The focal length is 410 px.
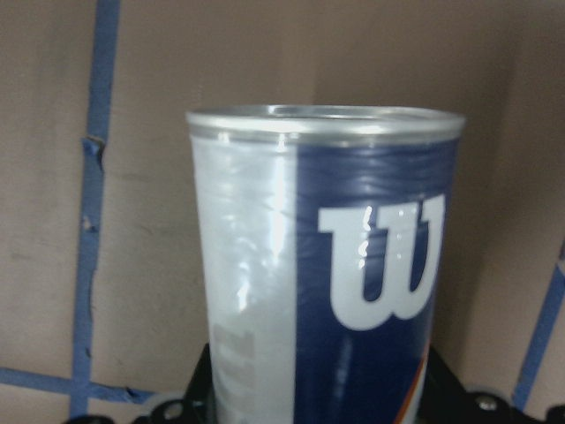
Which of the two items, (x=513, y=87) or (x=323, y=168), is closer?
(x=323, y=168)

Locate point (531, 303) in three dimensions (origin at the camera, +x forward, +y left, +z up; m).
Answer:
(0.210, -0.126, -0.049)

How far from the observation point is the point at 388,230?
120 millimetres

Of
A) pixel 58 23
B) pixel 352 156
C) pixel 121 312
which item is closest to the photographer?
pixel 352 156

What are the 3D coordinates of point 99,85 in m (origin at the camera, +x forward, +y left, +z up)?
(0.184, 0.085, 0.056)

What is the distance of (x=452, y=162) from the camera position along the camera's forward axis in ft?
0.48

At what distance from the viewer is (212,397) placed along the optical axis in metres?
0.12

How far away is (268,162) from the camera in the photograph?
0.376ft

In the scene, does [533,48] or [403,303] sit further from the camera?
[533,48]

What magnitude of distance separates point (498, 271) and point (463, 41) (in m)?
0.11

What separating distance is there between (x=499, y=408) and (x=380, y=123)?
87 millimetres

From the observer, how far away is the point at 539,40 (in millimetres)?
181

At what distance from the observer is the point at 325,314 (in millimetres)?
115

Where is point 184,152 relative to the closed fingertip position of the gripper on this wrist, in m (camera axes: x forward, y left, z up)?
(0.031, 0.059, 0.087)

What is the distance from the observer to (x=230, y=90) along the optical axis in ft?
0.61

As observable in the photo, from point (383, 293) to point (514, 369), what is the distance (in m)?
0.15

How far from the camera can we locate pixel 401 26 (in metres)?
0.18

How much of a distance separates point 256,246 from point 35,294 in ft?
0.49

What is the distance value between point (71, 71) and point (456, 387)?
19.6 cm

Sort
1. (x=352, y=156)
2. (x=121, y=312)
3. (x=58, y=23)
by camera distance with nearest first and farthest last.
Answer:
(x=352, y=156), (x=58, y=23), (x=121, y=312)

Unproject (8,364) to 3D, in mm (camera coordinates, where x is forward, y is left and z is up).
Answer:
(214, 148, -82)

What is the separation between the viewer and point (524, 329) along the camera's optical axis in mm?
213

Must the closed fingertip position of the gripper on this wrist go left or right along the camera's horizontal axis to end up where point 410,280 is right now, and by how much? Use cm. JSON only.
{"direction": "right", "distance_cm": 2.7}

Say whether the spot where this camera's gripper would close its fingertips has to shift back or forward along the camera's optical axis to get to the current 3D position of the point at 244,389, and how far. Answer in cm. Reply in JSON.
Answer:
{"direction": "back", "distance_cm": 3.8}

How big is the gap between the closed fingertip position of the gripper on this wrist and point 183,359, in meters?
0.09

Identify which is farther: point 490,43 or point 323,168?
point 490,43

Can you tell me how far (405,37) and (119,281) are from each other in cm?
17.8
